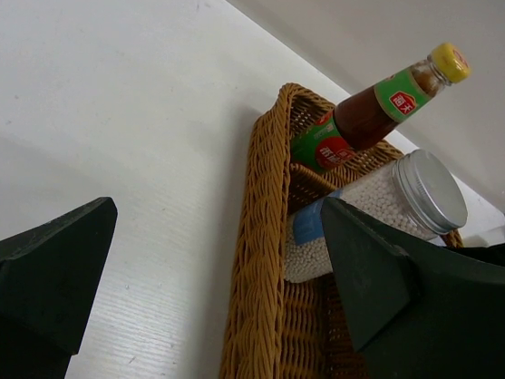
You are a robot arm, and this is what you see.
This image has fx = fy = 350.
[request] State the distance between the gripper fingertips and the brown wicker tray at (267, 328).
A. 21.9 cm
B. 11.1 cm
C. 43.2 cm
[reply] B.
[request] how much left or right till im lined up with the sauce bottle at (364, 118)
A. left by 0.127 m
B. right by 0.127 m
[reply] B.
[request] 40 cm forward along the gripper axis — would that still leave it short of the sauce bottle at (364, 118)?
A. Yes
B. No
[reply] B.
